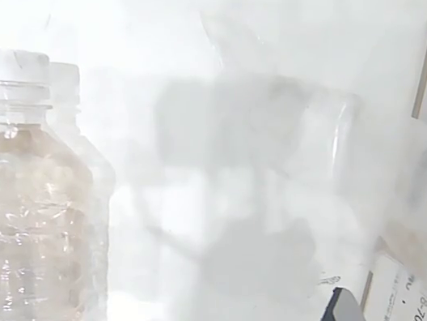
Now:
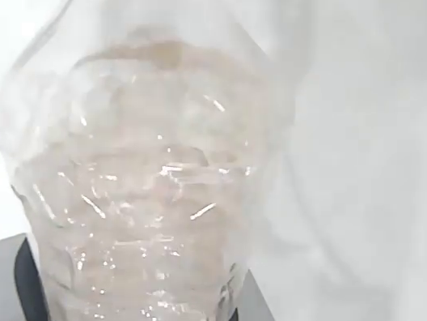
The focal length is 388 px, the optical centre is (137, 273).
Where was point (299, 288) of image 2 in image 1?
out of view
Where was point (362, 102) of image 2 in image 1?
[191, 207]
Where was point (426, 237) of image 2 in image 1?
[244, 304]
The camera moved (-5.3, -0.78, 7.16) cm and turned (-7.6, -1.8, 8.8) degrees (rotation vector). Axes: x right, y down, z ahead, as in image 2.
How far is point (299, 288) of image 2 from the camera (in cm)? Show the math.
Match in image 1: out of view, so can't triangulate
Estimated depth ~ 18.1 cm
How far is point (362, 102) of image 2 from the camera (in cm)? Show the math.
Match in image 1: (191, 207)
Lens distortion: too large to triangulate
Estimated depth ~ 13.6 cm
